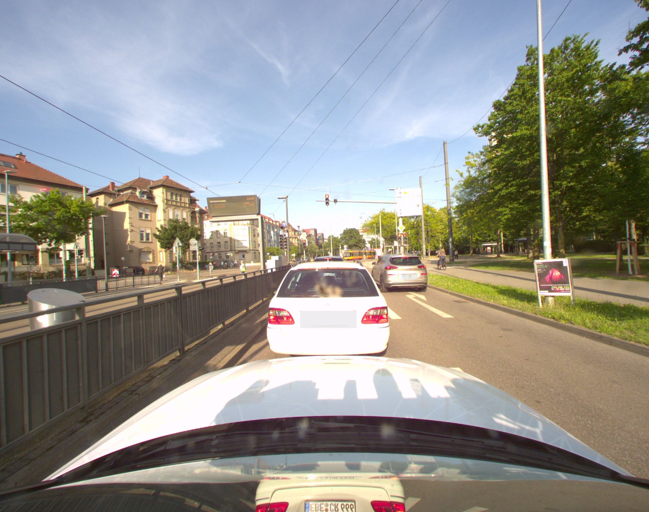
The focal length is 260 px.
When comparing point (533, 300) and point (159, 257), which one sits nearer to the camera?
point (533, 300)

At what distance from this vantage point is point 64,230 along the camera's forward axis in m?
29.3

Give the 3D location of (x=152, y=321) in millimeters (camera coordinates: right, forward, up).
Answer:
(-2065, 3184, -781)

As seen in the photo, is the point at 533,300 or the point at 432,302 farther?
the point at 432,302

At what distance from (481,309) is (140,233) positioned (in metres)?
53.7

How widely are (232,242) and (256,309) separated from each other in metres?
72.5

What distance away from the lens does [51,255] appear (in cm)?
3913

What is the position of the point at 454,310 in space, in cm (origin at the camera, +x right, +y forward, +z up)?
(358, 714, -149)

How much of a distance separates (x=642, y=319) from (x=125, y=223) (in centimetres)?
5639

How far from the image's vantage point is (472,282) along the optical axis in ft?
37.3

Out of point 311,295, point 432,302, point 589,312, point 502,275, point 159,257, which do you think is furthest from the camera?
point 159,257

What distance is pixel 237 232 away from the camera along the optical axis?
2951 inches

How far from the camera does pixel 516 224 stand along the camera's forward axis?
16.1 metres

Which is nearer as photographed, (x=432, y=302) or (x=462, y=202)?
(x=432, y=302)

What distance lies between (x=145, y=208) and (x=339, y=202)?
43.2 metres

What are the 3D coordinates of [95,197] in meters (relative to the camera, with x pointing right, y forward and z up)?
(-39.98, 46.55, 10.08)

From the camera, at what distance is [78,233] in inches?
1283

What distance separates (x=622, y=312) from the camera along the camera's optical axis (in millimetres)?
5184

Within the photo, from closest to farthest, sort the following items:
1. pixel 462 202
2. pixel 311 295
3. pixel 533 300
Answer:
1. pixel 311 295
2. pixel 533 300
3. pixel 462 202

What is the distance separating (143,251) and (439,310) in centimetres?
5228

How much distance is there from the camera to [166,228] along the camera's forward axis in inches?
1895

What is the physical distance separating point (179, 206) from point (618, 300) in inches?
2256

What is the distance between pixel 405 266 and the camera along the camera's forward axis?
1036cm
